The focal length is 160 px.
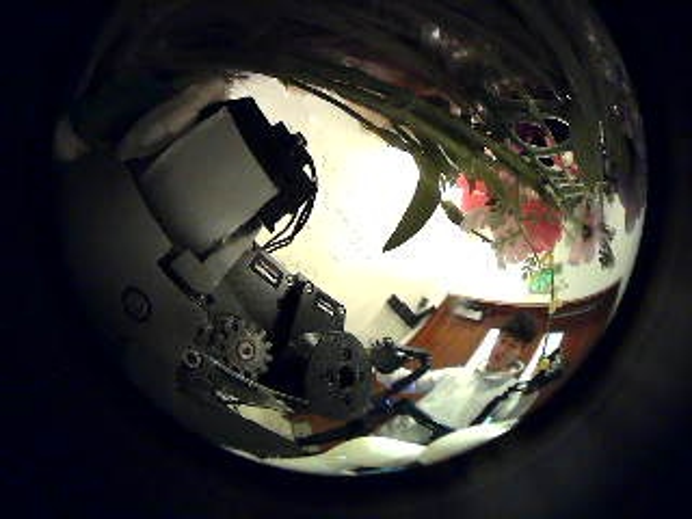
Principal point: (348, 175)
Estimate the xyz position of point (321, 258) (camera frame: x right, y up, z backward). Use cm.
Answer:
(-20.5, -62.3, -114.2)

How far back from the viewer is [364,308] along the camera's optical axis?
110.4cm

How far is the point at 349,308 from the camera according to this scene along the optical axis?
1.076 metres

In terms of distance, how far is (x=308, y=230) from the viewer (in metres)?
1.173

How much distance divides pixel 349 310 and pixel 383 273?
418 millimetres

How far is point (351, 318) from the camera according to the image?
1050mm

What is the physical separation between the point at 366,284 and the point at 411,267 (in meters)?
0.461

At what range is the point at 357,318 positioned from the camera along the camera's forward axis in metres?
1.062

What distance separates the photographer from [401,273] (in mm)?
1276

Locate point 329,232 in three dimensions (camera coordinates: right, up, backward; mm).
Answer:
(-144, -437, -1215)

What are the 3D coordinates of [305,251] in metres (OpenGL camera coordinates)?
(-0.314, -0.566, -1.125)

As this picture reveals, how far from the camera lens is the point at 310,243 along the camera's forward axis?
3.775ft

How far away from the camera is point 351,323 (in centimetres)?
103.7

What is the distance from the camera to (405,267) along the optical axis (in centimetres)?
130.5
